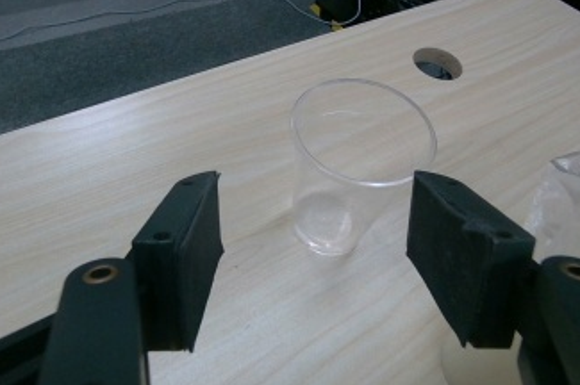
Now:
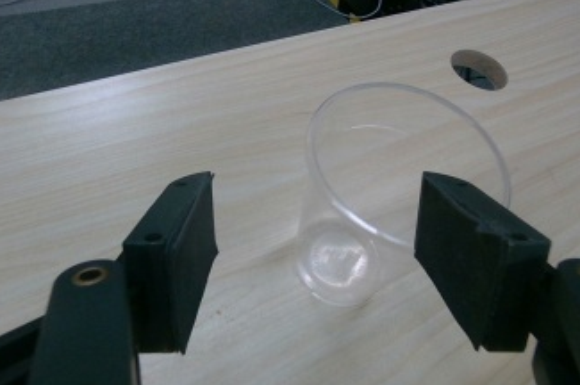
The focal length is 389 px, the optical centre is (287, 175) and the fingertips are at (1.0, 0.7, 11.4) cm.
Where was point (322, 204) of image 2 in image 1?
[311, 180]
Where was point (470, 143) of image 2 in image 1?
[424, 127]
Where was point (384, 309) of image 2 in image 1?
[367, 255]
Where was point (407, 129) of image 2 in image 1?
[375, 117]
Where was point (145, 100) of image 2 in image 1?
[145, 116]
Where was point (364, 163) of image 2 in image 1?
[341, 142]
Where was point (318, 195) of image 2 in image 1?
[307, 173]
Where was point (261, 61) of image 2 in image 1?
[251, 72]
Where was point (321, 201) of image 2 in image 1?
[310, 178]
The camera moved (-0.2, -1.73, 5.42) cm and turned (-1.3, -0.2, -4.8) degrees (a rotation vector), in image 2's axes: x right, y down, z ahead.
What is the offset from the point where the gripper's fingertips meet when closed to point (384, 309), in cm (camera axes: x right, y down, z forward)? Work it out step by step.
Same point in image 1: (367, 255)
Lens distortion: small
Corrected for the turn = (367, 255) rotated by (1.3, 0.2, 4.8) degrees = (361, 252)
Shift in y = 252 − 309 = -57 px
Pixels from centre = 252 − 175 = 77 px
Depth = (focal length × move down − pixels from centre × move ahead) ÷ shift = (389 × (-1.73) − 77 × 5.42) ÷ (-57) = (-672.97 − 417.34) ÷ (-57) = -1090.31 ÷ (-57) = 19.1 cm
Right of the camera = (x − centre x) × depth ÷ focal length = (384 − 287) × 19.1 ÷ 389 = 4.8 cm
Down from the camera = (y − centre y) × depth ÷ focal length = (309 − 175) × 19.1 ÷ 389 = 6.6 cm
Offset = (right, down, depth) − fingertips = (4.8, 6.6, 19.1) − (1.0, 0.7, 11.4) = (3.8, 5.9, 7.7) cm
Would closing now pinch that exact spot? no
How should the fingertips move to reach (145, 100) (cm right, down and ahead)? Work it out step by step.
Same point in image 1: (145, 116)
Lens distortion: small
Corrected for the turn = (145, 116) rotated by (1.3, 0.2, 4.8) degrees = (152, 95)
Shift in x = 152 − 145 = 7 px, too small to triangulate
Depth ≈ 25.0 cm
Right of the camera = (x − centre x) × depth ÷ focal length = (145 − 287) × 25.0 ÷ 389 = -9.1 cm
Down from the camera = (y − centre y) × depth ÷ focal length = (100 − 175) × 25.0 ÷ 389 = -4.8 cm
Offset = (right, down, depth) − fingertips = (-9.1, -4.8, 25.0) − (1.0, 0.7, 11.4) = (-10.1, -5.5, 13.6) cm
Would closing now pinch that exact spot? no
